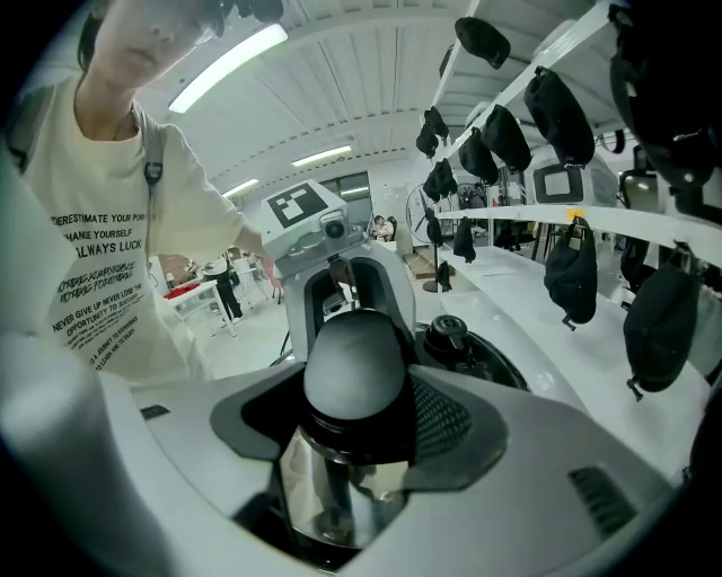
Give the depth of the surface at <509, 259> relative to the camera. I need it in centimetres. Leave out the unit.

102.7

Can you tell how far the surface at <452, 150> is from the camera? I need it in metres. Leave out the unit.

0.806

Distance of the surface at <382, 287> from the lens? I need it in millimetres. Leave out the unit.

144

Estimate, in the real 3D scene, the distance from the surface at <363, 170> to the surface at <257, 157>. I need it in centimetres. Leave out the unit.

265.4

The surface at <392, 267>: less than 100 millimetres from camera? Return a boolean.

false

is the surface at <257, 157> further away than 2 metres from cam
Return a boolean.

true

